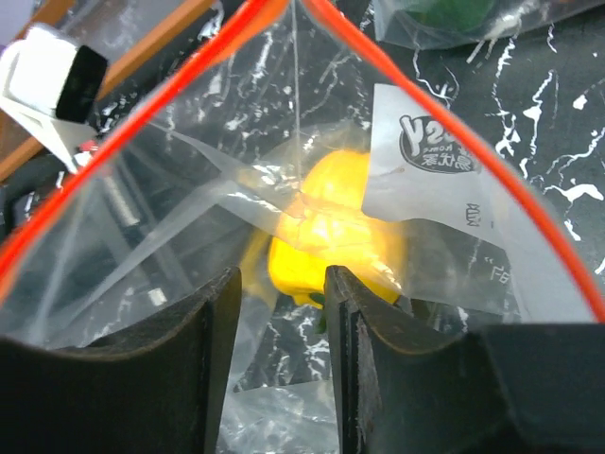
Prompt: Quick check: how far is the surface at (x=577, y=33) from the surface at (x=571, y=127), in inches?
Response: About 2.0 inches

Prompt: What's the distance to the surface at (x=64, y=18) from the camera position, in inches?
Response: About 19.0 inches

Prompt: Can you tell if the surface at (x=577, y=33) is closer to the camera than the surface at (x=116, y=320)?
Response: Yes

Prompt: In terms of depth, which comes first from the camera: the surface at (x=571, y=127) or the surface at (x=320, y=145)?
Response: The surface at (x=571, y=127)

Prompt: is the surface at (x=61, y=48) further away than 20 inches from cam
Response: No

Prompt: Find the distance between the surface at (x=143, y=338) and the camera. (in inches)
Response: About 3.0 inches

